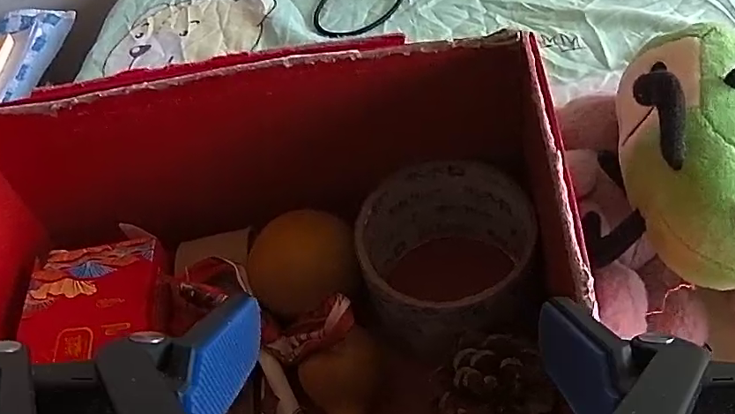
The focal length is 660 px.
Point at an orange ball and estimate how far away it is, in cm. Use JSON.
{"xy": [302, 257], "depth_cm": 26.1}
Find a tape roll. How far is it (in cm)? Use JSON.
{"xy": [448, 244], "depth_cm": 30.1}
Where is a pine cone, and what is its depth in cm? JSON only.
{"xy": [492, 398], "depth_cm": 21.6}
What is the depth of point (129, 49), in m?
0.474
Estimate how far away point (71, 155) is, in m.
0.270
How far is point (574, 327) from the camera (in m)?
0.108
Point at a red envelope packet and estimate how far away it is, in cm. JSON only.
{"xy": [95, 305], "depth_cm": 26.2}
